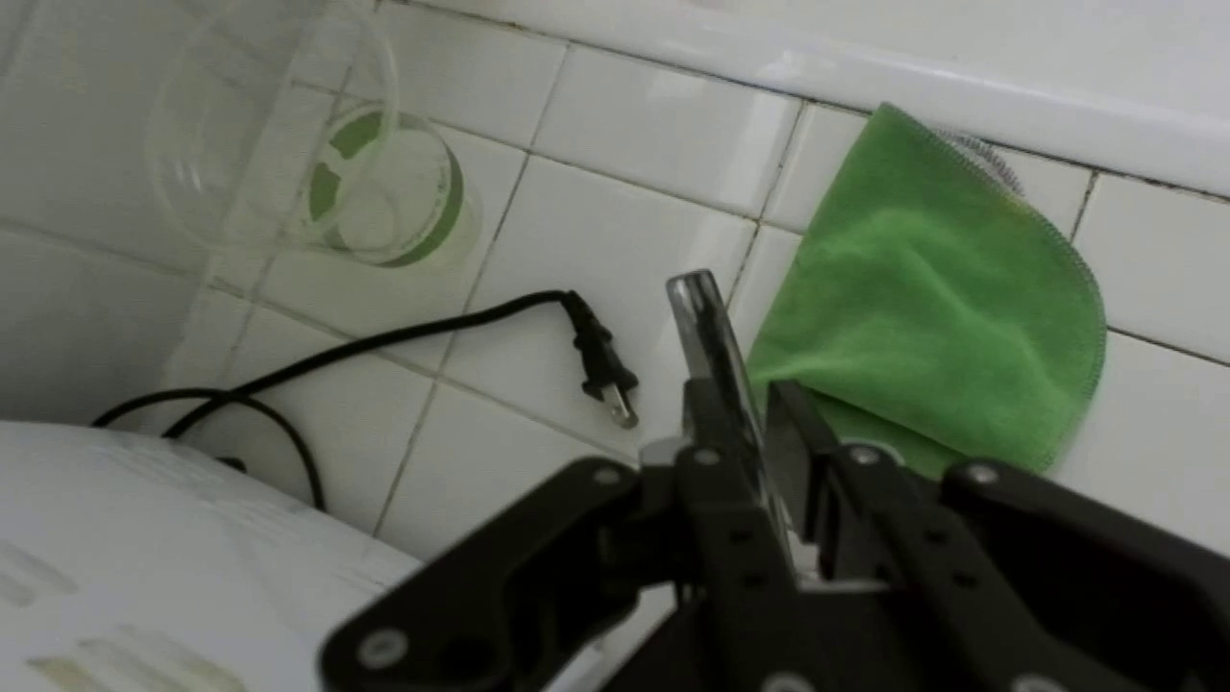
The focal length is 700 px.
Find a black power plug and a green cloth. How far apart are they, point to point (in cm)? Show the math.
Black power plug: pixel (600, 359), depth ~ 28.8 cm
Green cloth: pixel (943, 277), depth ~ 25.9 cm
Difference across the image ~ 13.1 cm
Depth difference = 28.8 - 25.9 = 2.9 cm
Distance = sqrt(difference across the image**2 + depth difference**2) = sqrt(13.1**2 + 2.9**2) = 13.4 cm
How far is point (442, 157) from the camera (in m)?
0.28
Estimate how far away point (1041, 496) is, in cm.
11.3
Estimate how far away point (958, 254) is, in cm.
26.3
